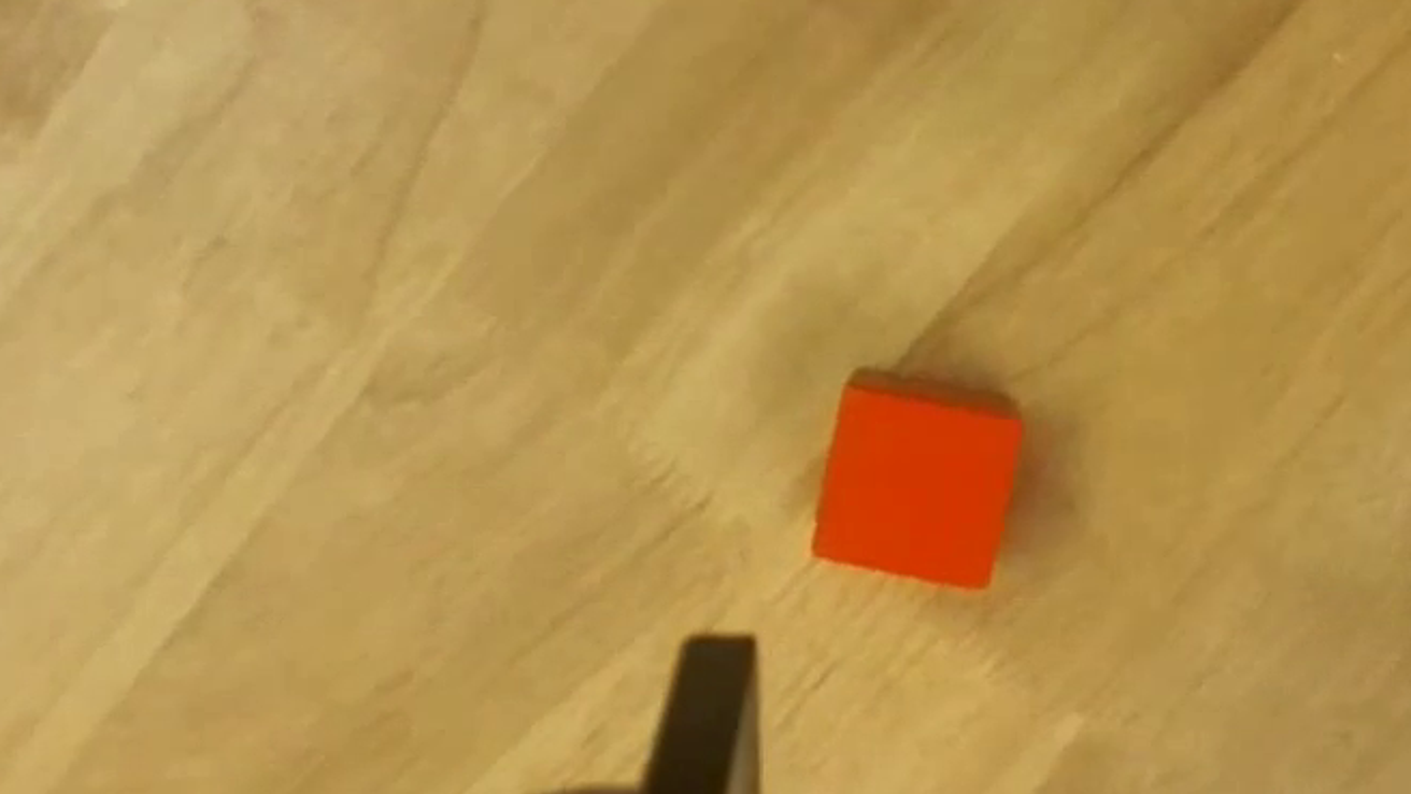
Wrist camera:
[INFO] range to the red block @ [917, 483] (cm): 28
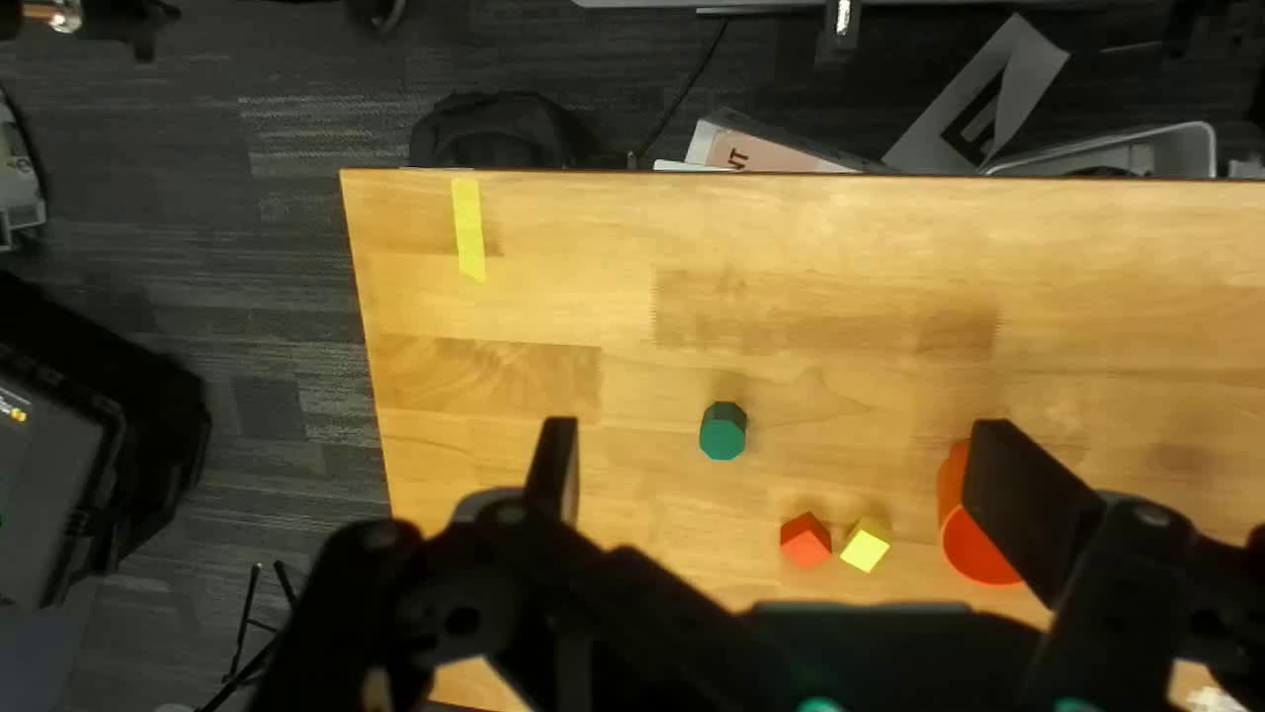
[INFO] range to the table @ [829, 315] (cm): 58
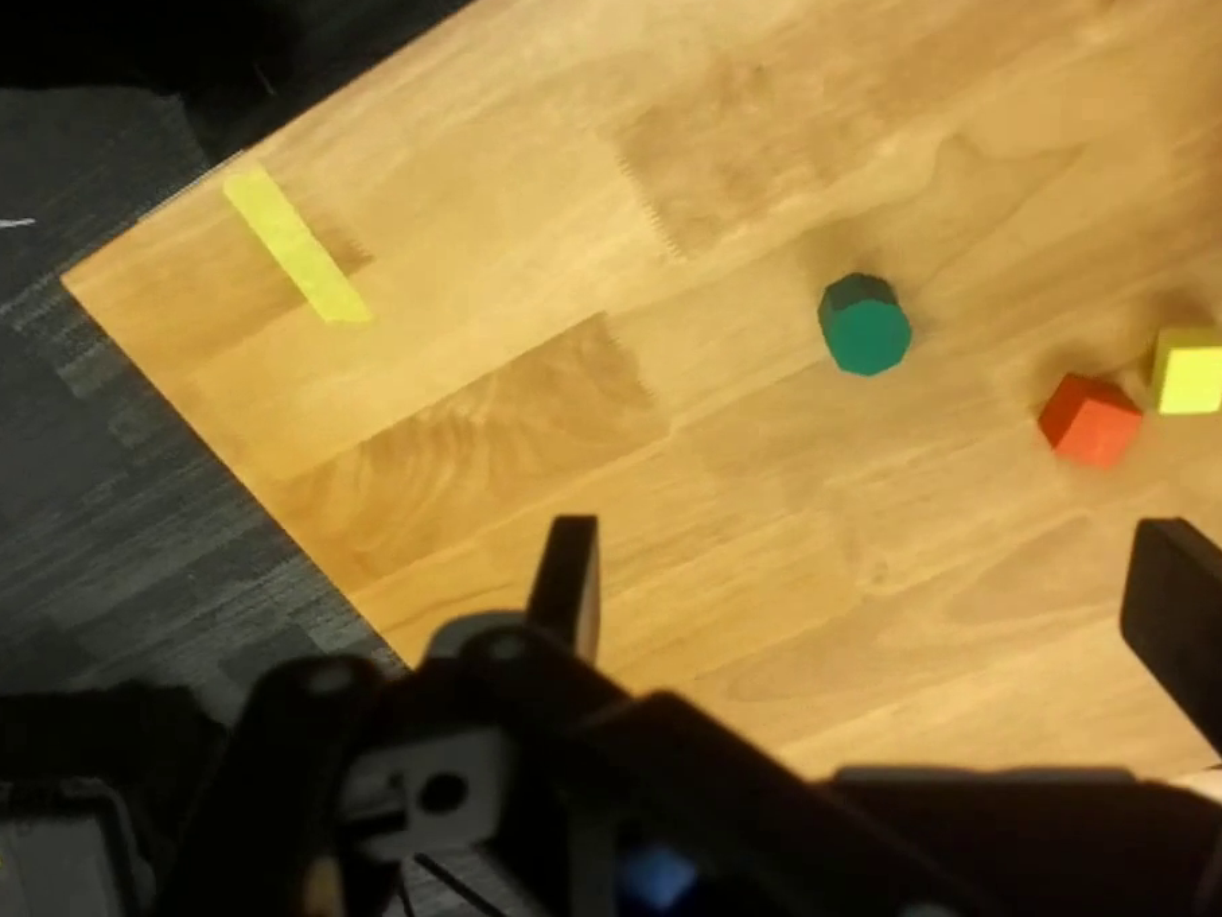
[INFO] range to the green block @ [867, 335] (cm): 45
